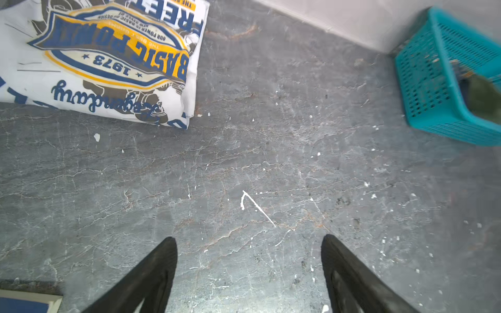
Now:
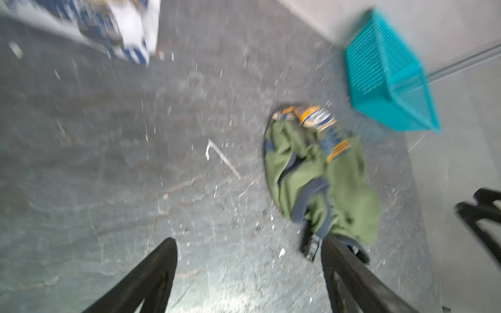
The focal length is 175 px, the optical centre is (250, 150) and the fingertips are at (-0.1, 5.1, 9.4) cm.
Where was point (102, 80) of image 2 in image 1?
[154, 149]
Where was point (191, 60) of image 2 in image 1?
[225, 113]
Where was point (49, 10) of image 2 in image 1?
[115, 106]
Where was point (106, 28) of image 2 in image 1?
[153, 109]
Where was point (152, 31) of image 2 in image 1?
[190, 97]
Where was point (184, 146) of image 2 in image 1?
[221, 199]
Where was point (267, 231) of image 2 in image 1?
[307, 284]
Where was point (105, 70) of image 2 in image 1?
[155, 139]
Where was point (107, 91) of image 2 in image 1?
[158, 158]
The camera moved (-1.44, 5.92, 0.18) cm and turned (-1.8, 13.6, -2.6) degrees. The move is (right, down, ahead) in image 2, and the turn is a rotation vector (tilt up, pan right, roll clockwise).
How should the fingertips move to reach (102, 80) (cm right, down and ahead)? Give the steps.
Match in image 1: (154, 149)
Lens distortion: small, but non-square pixels can throw off triangulation
Depth ~ 20.0 cm
Right of the camera ~ -16.9 cm
Down from the camera ~ -7.4 cm
Offset = (right, down, depth) - fingertips = (-16.9, -7.4, 20.0) - (-0.1, 5.1, 9.4) = (-16.8, -12.5, 10.6) cm
Would the fingertips close on that exact spot? no
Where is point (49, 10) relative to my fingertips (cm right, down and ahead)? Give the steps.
Match in image 1: (115, 106)
Lens distortion: small
Corrected for the turn = (115, 106) rotated by (1.8, -13.6, 2.6) degrees = (33, 79)
Disparity in y = 79 - 10 = 69 px
Pixels from centre = 79 - 150 = -71 px
Depth = (focal length * move down - pixels from centre * move ahead) / disparity = (175 * 5.92 - (-71) * 0.18) / 69 = (1036 - (-12.78)) / 69 = 1048.78 / 69 = 15.2 cm
Right of the camera ~ -17.5 cm
Down from the camera ~ -11.4 cm
Offset = (right, down, depth) - fingertips = (-17.5, -11.4, 15.2) - (-0.1, 5.1, 9.4) = (-17.4, -16.5, 5.8) cm
Would the fingertips close on that exact spot? no
